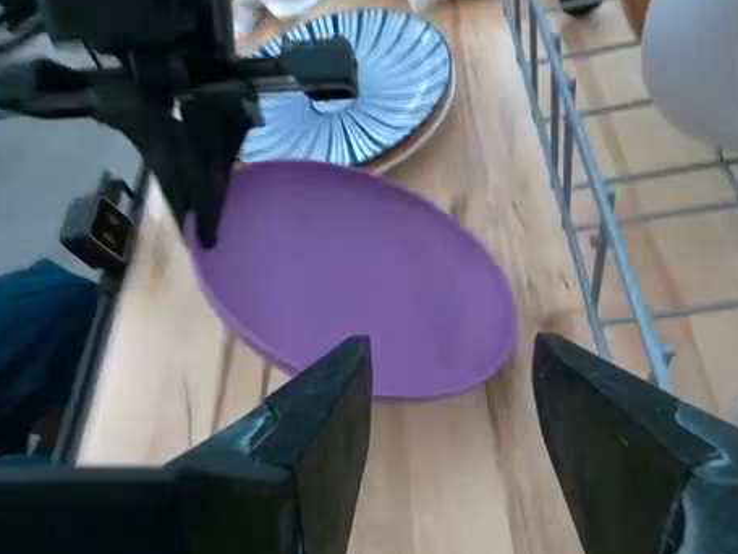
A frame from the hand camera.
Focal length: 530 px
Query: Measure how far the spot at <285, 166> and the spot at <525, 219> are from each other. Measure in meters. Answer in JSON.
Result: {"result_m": 0.175}
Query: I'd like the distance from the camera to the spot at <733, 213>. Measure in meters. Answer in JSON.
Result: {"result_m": 0.335}
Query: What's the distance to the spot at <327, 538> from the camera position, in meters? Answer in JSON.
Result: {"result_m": 0.072}
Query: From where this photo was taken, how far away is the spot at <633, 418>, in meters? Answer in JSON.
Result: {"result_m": 0.066}
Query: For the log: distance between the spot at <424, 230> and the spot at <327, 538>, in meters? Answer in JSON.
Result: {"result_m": 0.294}
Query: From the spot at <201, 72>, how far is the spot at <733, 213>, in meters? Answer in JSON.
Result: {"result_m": 0.343}
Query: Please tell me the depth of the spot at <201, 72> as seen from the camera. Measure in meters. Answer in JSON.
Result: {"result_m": 0.264}
